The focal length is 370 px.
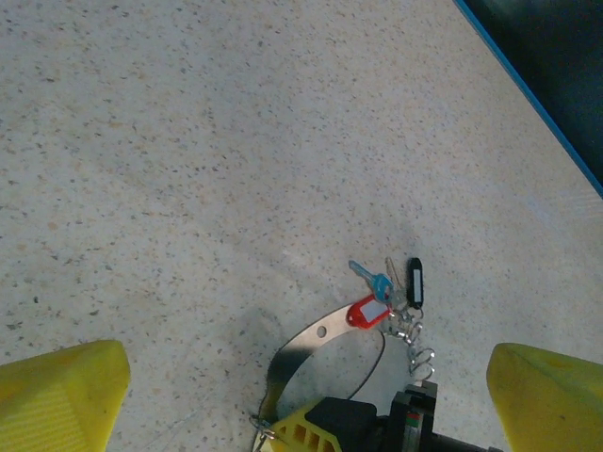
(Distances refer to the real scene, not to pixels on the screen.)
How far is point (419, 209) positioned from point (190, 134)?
0.755 feet

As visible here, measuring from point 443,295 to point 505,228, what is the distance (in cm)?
14.9

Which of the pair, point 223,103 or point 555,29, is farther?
point 555,29

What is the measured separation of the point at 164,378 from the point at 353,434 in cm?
11.6

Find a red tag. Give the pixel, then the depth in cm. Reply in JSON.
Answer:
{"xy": [367, 312], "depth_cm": 30.8}

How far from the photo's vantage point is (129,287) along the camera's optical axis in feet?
0.708

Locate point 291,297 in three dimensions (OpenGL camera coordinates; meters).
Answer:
(-0.007, -0.054, -0.275)

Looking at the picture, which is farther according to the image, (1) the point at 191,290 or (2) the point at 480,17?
(2) the point at 480,17

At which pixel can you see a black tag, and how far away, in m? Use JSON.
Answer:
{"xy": [415, 282], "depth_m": 0.339}

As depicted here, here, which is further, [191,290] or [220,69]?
[220,69]

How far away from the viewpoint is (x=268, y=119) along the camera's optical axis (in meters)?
0.280

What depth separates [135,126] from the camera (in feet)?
0.745

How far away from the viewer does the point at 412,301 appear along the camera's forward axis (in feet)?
1.109

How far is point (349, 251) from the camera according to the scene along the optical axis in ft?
1.015

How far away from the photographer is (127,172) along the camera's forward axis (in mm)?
222

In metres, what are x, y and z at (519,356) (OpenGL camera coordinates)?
(0.049, -0.029, -0.081)

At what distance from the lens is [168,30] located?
245mm

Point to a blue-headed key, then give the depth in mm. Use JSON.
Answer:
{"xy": [372, 280], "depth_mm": 319}

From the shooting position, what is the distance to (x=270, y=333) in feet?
0.860

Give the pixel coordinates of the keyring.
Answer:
[316,336]

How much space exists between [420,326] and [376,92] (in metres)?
0.226
